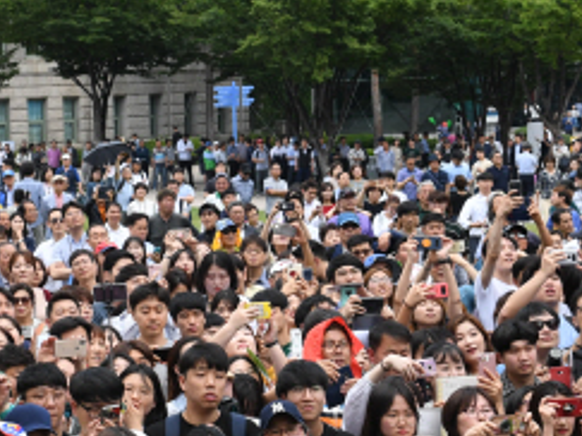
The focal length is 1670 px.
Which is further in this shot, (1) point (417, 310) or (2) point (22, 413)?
(1) point (417, 310)

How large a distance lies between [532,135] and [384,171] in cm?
431

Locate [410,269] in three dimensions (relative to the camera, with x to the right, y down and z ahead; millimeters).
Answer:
(808, 350, 11560)

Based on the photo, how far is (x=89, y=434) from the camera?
23.6ft

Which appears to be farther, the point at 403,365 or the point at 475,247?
the point at 475,247

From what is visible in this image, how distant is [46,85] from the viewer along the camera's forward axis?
56.3 meters

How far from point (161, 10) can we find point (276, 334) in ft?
115

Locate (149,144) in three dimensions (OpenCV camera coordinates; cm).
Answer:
(-428, -222, 5063)

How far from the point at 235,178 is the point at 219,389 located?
1195 inches

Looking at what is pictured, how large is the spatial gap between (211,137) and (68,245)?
138 ft

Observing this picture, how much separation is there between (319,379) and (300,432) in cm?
58

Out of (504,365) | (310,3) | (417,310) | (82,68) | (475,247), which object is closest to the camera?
(504,365)

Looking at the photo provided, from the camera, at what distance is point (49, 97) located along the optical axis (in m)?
56.3

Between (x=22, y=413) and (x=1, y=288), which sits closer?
(x=22, y=413)

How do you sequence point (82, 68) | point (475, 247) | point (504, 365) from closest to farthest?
point (504, 365), point (475, 247), point (82, 68)

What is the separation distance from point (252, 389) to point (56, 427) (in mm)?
1045

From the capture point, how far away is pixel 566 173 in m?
36.6

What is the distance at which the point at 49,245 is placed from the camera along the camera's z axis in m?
15.8

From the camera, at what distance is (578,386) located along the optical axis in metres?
7.85

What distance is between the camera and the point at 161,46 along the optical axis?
45.8 m

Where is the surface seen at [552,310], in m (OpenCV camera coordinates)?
(1.55, 0.55, 10.28)

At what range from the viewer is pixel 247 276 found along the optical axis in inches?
530

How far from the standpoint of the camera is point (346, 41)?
37.7 m
